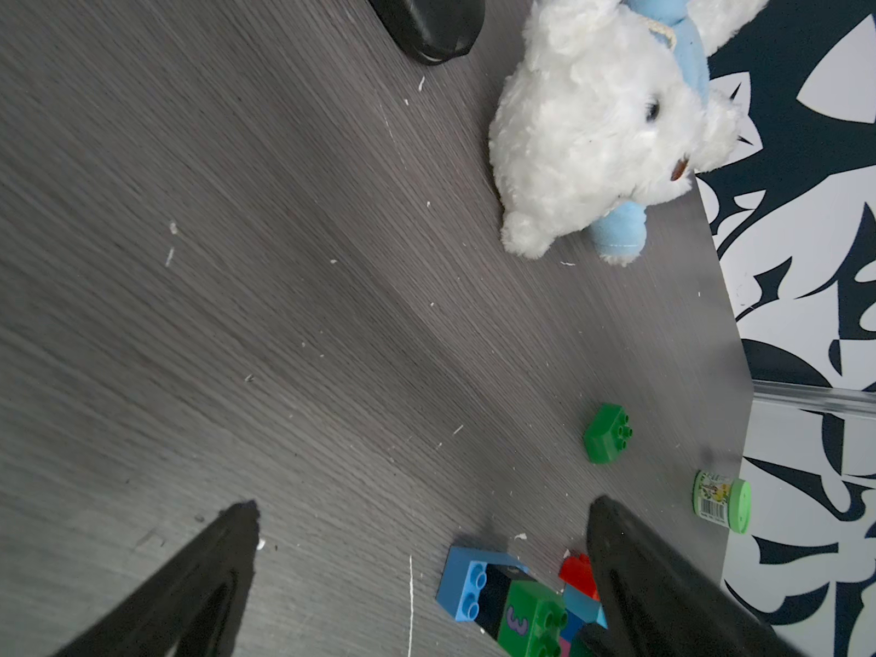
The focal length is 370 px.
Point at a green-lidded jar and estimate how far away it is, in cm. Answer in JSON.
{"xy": [721, 498], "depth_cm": 50.9}
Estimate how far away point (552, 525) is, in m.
0.31
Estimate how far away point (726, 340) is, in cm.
63.5
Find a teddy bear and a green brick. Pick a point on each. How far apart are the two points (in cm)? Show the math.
Teddy bear: at (612, 119), depth ~ 18.7 cm
Green brick: at (535, 610), depth ~ 20.3 cm
Offset across the image ~ 24.8 cm
Depth offset = 20.3 - 18.7 = 1.6 cm
Total distance = sqrt(offset across the image**2 + depth offset**2) = sqrt(24.8**2 + 1.6**2) = 24.9 cm
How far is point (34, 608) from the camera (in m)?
0.12
